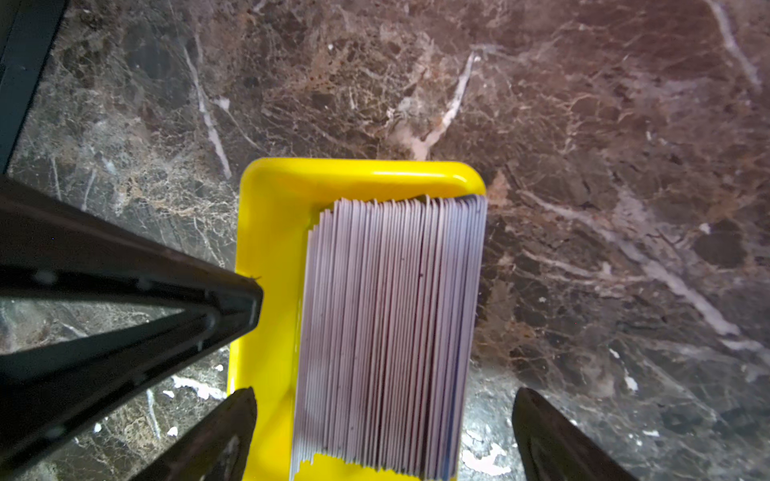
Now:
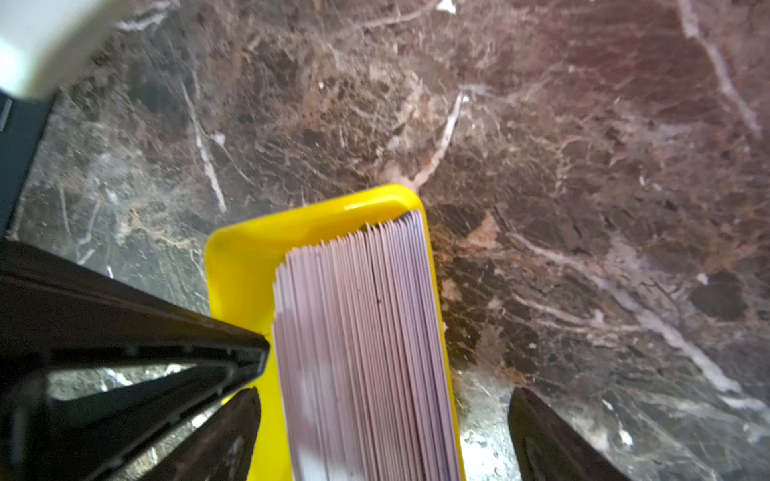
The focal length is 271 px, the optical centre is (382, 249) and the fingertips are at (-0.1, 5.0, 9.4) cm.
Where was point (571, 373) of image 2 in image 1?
[579, 324]
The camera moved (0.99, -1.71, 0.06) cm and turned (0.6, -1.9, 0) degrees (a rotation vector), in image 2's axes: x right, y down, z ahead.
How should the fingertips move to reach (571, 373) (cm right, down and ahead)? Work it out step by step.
Same point in image 1: (579, 324)
Lens distortion: small
With the camera's turn undone = (579, 324) rotated by (-0.6, 1.9, 0) degrees = (594, 329)
Parallax in y = 329 − 373 = -44 px
Pixels from centre = 329 − 249 = 80 px
Depth = (focal length × move down − pixels from centre × move ahead) / parallax = (271 × (-1.71) − 80 × 0.06) / (-44) = (-463.41 − 4.8) / (-44) = -468.21 / (-44) = 10.6 cm
Right of the camera ≈ 7.4 cm
Down from the camera ≈ 4.5 cm
From the fingertips = (right, down, depth) − fingertips = (7.4, 4.5, 10.6) − (-0.1, 5.0, 9.4) = (7.5, -0.5, 1.2) cm
Between the fingers? no
